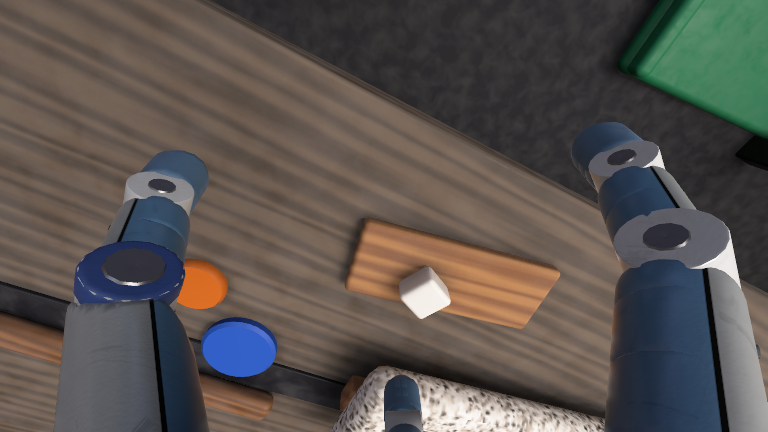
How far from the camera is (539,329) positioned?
0.414 meters

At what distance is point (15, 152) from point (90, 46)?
0.440 ft

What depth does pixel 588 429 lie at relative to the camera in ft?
1.404

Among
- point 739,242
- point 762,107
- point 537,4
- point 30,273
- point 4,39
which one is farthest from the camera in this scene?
point 739,242

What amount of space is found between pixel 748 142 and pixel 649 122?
0.356 metres

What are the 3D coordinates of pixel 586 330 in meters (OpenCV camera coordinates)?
(0.256, 0.145, 0.416)

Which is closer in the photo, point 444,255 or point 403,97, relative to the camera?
point 444,255

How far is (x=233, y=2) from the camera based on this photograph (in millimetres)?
899

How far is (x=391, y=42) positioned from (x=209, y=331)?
87.9 cm

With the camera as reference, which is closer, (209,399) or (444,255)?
(444,255)

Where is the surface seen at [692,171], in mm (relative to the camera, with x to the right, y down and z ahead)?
(1080, -156, 1151)

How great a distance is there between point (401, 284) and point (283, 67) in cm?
22.8

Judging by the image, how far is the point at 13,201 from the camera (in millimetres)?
321

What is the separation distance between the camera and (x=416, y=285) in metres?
0.324

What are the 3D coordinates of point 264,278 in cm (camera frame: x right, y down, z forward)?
(-13.5, 7.0, 37.0)

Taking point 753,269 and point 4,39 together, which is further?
point 753,269

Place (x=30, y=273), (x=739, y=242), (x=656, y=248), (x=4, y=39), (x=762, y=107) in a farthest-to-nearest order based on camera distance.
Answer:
1. (x=739, y=242)
2. (x=762, y=107)
3. (x=30, y=273)
4. (x=4, y=39)
5. (x=656, y=248)

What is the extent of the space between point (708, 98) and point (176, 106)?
4.567 feet

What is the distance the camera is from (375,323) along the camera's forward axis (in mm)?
405

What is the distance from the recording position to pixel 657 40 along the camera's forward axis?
0.865 meters

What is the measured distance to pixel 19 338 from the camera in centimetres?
36.6

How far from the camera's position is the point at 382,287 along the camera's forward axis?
0.355 m

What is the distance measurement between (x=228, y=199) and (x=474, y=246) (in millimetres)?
253
